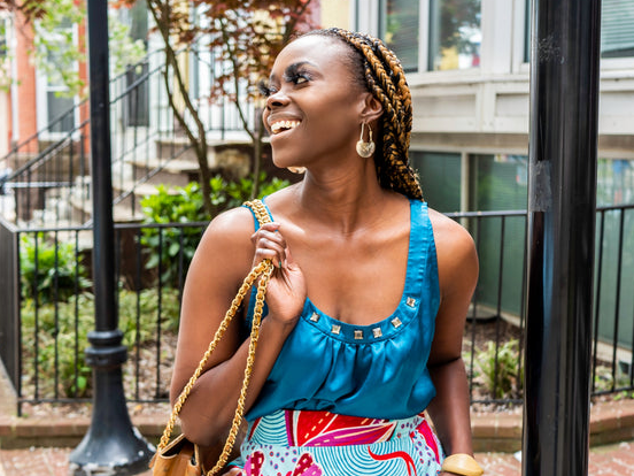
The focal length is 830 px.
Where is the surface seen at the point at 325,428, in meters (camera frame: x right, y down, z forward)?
(0.02, 0.41, 1.80)

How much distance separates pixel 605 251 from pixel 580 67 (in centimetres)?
575

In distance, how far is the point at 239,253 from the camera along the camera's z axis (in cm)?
178

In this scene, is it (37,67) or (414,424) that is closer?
(414,424)

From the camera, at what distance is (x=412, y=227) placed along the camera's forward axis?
1892 mm

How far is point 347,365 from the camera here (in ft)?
5.73

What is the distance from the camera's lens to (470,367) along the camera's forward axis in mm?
5977

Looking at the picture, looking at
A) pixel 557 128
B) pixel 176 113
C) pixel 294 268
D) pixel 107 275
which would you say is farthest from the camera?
pixel 176 113

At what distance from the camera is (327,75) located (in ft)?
5.84

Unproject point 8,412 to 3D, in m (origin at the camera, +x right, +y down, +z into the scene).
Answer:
(-2.04, 1.15, 5.49)

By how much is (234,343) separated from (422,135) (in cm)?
692

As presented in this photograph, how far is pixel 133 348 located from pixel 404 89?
18.0 feet

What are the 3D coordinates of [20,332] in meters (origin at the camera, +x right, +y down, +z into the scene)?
(-2.00, 0.64, 5.60)

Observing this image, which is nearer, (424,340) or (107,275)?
(424,340)

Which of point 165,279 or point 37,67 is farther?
point 37,67

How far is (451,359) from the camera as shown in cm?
203

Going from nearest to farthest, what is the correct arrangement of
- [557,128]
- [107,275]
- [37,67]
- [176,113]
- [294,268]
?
[557,128], [294,268], [107,275], [176,113], [37,67]

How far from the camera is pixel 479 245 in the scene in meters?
7.94

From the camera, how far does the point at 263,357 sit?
1.69 meters

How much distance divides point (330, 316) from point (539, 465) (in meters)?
0.55

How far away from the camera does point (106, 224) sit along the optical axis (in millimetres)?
4719

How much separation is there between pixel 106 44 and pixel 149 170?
6.10 meters

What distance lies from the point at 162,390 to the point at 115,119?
28.5 ft
